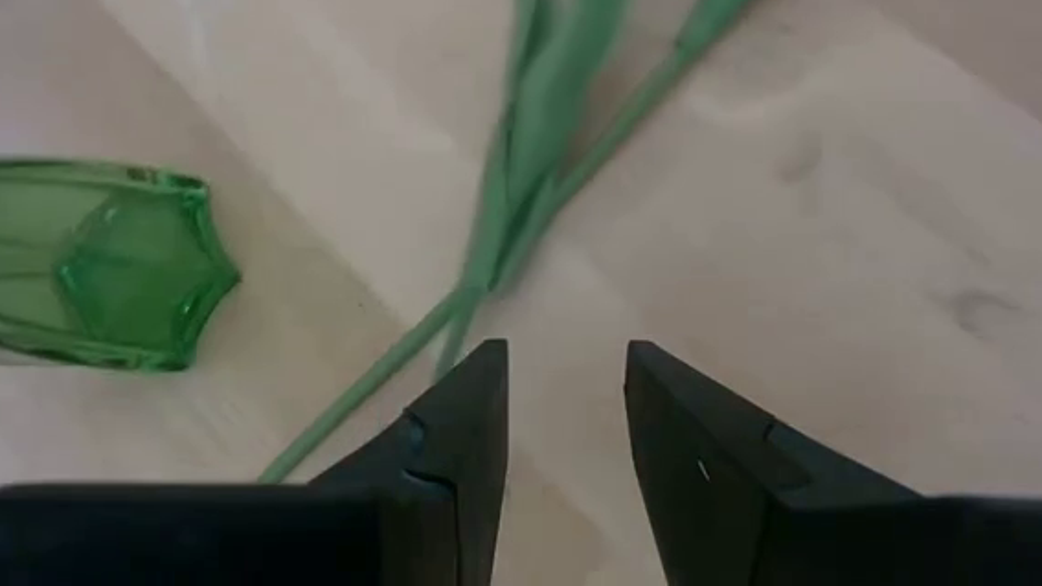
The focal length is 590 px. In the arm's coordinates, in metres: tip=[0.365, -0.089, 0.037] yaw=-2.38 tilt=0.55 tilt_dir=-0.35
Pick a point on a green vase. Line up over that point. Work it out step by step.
Green vase: pixel (131, 293)
Spot straight below the gripper: (601, 353)
Offset right in the image ≈ -0.118 m
Offset up in the image ≈ 0.014 m
Image right, in the arm's axes = (cos(yaw), sin(yaw)) = (cos(-2.38), sin(-2.38)) = (-0.724, -0.690)
Image up, in the arm's axes = (-sin(yaw), cos(yaw)) = (0.690, -0.724)
Move = offset right · image right + offset up · image up = -0.118 · (-0.724, -0.690) + 0.014 · (0.690, -0.724) = (0.095, 0.071) m
Target = tip + move = (0.365, -0.089) + (0.095, 0.071) = (0.460, -0.018) m
Distance to move = √(0.095² + 0.071²) = 0.119 m
Lined up to begin with (within 0.02 m)? 0.119 ≥ 0.02, so no
